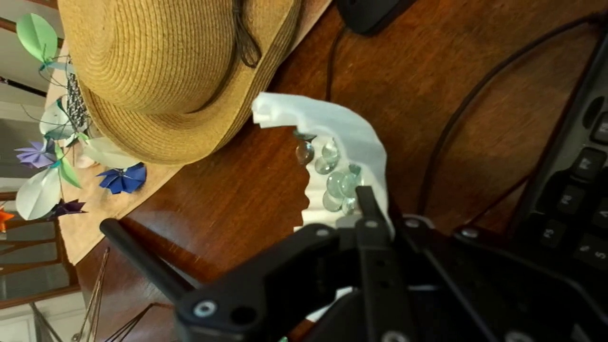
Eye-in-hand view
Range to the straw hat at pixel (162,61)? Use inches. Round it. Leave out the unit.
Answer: 11
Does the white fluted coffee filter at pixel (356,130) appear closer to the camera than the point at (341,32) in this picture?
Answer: Yes.
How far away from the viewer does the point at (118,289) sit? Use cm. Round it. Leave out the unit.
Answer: 53
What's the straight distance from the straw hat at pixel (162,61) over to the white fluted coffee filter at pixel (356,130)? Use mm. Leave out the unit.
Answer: 196
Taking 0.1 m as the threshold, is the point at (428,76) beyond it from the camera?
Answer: Yes.
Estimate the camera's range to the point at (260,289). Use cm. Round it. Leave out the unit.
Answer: 9
